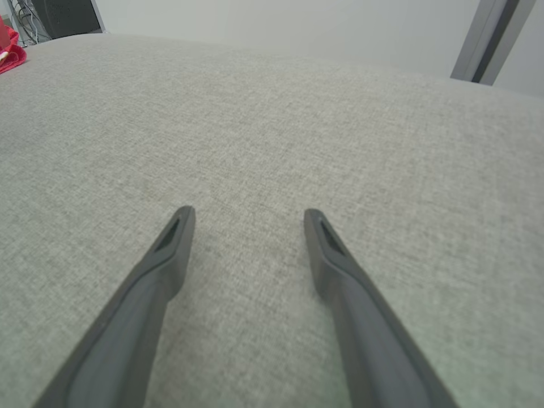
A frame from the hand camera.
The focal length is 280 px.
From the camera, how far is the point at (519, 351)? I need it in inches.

3.3 inches.

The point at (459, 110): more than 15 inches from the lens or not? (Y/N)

N.

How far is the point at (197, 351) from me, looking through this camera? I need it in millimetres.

83 millimetres.

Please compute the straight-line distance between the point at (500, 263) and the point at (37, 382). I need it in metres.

0.160 metres.

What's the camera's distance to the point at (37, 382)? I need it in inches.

3.0 inches.

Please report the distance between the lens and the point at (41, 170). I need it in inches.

5.6 inches.

